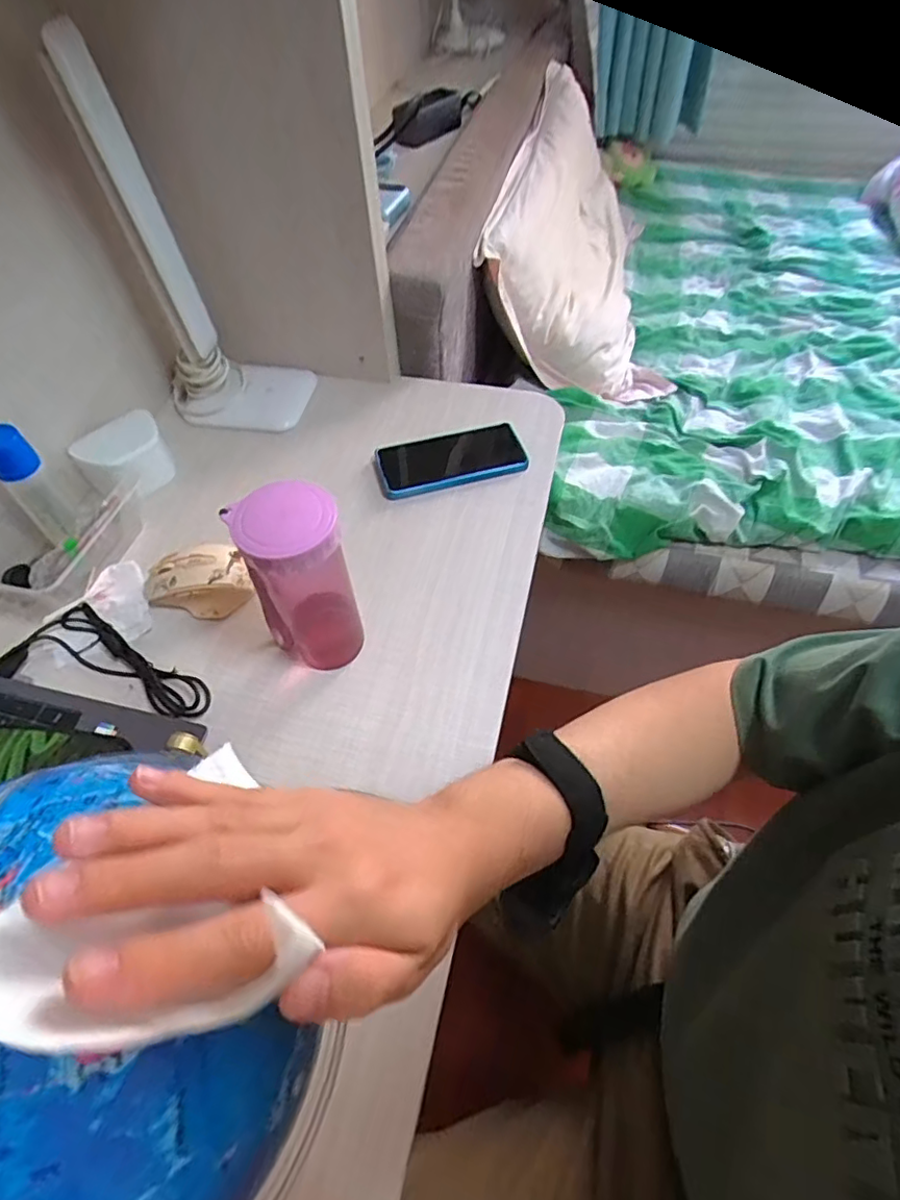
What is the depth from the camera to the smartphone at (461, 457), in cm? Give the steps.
Edges: (377, 477), (522, 446)
Physical span across the view ≈ 17.0 cm
Span in the image = √((522 - 377)² + (477 - 446)²) = 148 px
Focal length ≈ 580 px
Depth = focal length · physical span / span in the image = 580 · 17.0 / 148 = 66.6 cm
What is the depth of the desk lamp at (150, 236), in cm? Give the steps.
Edges: (39, 55), (294, 428)
Physical span across the view ≈ 46.9 cm
Span in the image = √((294 - 39)² + (428 - 55)²) = 452 px
Depth = focal length · physical span / span in the image = 580 · 46.9 / 452 = 60.2 cm
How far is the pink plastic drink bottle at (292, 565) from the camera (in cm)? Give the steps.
Edges: (267, 484), (346, 666)
Physical span across the view ≈ 15.7 cm
Span in the image = √((346 - 267)² + (666 - 484)²) = 198 px
Depth = focal length · physical span / span in the image = 580 · 15.7 / 198 = 46.0 cm
